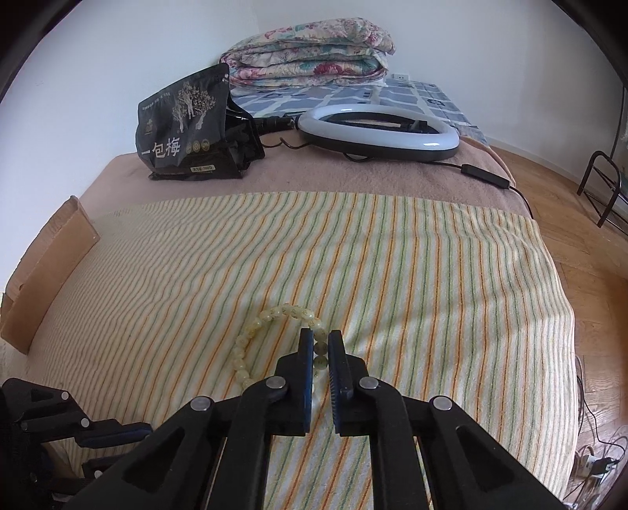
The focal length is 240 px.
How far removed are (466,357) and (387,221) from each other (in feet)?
0.405

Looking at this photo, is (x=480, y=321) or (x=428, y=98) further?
(x=428, y=98)

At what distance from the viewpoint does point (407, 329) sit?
13.5 cm

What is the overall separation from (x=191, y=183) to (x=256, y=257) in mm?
207

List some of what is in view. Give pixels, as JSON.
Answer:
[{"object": "bead bracelet", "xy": [271, 314]}]

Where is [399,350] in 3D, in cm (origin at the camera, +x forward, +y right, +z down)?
(12.8, 4.8, 4.5)

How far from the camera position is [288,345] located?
0.139 m

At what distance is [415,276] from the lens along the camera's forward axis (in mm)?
156

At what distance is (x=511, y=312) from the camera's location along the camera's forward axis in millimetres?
125

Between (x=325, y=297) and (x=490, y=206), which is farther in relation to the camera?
(x=490, y=206)

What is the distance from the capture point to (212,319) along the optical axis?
15.4cm

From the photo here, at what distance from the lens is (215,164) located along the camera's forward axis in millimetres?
269

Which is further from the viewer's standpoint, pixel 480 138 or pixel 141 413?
pixel 480 138

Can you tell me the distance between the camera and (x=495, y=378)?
10.6cm

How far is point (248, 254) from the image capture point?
0.185 metres

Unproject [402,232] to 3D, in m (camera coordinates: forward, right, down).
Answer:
(0.182, 0.069, -0.032)

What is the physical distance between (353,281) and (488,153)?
0.366m

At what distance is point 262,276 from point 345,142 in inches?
7.56
